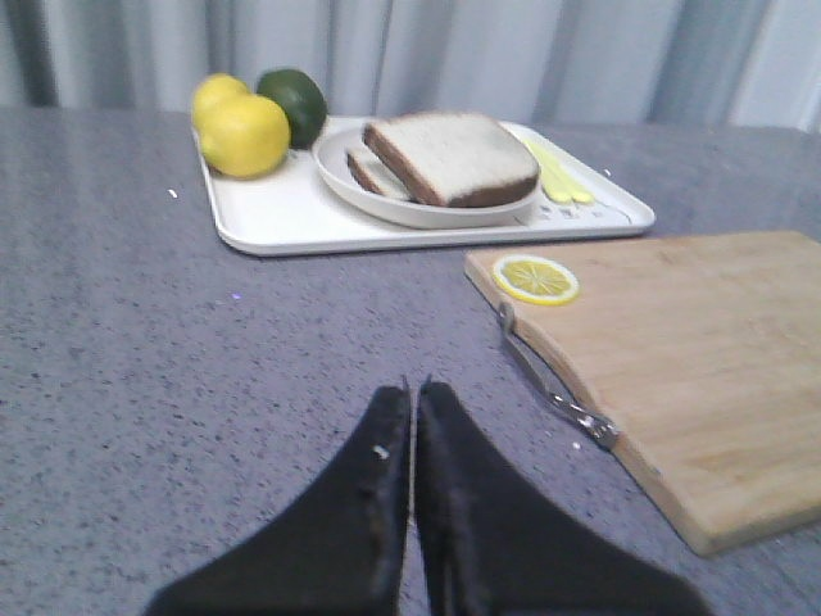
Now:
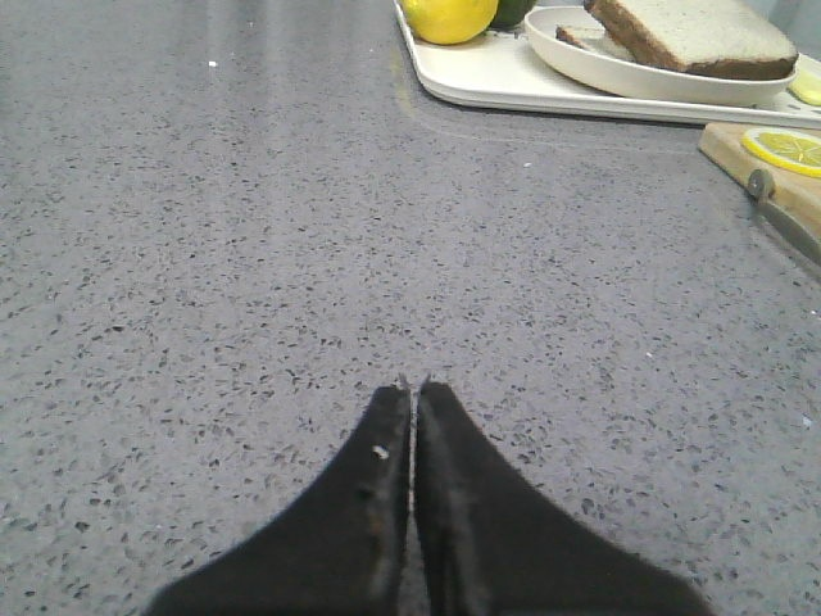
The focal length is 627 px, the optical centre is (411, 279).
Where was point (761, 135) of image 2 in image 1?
[506, 265]
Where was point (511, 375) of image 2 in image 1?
hidden
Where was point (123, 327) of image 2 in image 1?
out of view
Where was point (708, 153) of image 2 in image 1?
[471, 278]
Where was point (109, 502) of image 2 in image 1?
out of view
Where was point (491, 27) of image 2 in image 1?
[289, 148]
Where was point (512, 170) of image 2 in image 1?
[306, 328]
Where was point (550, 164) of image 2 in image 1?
[340, 315]
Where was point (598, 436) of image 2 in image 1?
out of view
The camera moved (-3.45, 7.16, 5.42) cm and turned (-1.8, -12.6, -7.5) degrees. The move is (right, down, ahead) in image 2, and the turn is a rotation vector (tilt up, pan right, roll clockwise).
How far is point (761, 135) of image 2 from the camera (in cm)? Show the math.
Same point in image 1: (506, 265)
Lens distortion: small
Corrected for the turn = (506, 265) rotated by (1.8, 12.6, 7.5) degrees = (657, 267)
Shift in y = 267 − 135 = 132 px
Pixels from centre = 267 − 279 = -12 px
Depth = (focal length × move down − pixels from centre × move ahead) / shift = (627 × 7.16 − (-12) × 5.42) / 132 = (4489.32 − (-65.04)) / 132 = 4554.36 / 132 = 34.5 cm
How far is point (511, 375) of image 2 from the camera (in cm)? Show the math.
Same point in image 1: hidden, so can't triangulate
Estimated depth ≈ 19.6 cm
